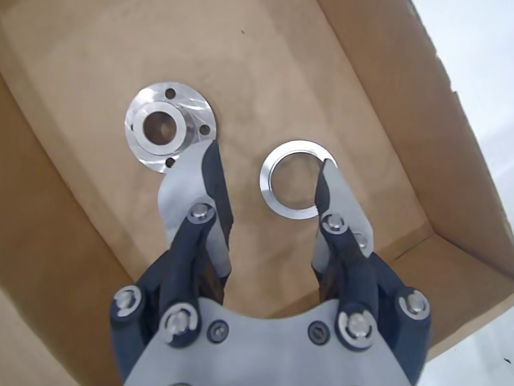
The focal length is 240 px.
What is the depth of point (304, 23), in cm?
15.0
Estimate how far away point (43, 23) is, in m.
0.15
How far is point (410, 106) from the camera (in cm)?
12.5
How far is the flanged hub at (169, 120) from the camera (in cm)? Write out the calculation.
Physical size: about 5.9 cm
Endpoints: (129, 147), (204, 97)
Size in pixels = sqrt((204 - 129)^2 + (147 - 97)^2) = 90 px
Distance = focal length * physical size / size in pixels = 240 * 5.9 / 90 = 15.7 cm
